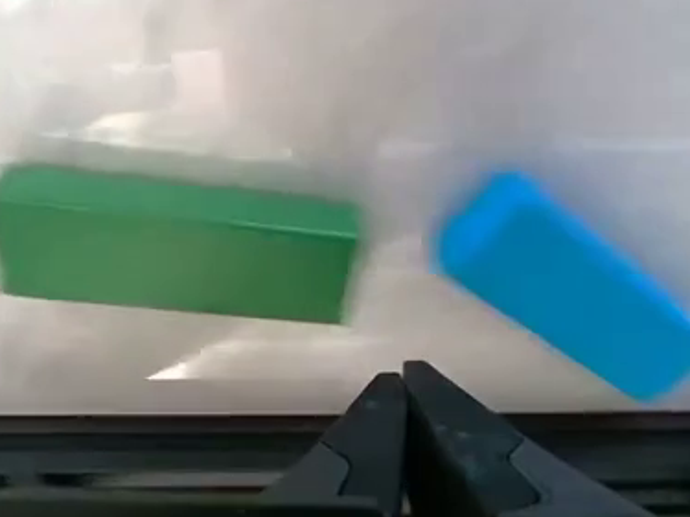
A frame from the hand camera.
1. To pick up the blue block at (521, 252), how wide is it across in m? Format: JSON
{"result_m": 0.025}
